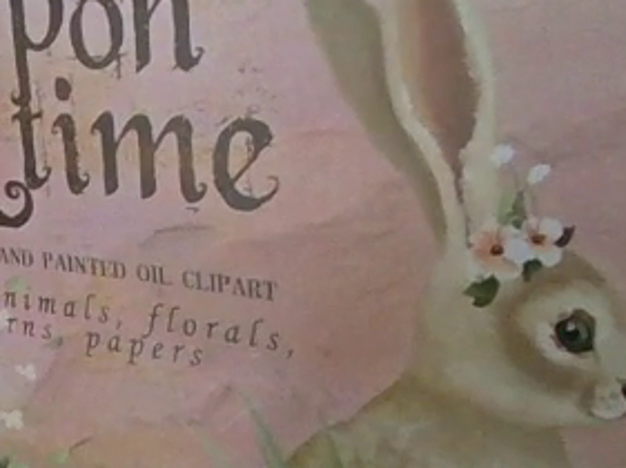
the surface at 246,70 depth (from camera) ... 9.8 cm
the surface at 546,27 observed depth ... 8.3 cm
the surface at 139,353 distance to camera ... 11.4 cm
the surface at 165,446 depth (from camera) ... 11.5 cm
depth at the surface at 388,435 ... 9.9 cm
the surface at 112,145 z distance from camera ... 10.9 cm
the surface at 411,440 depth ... 9.8 cm
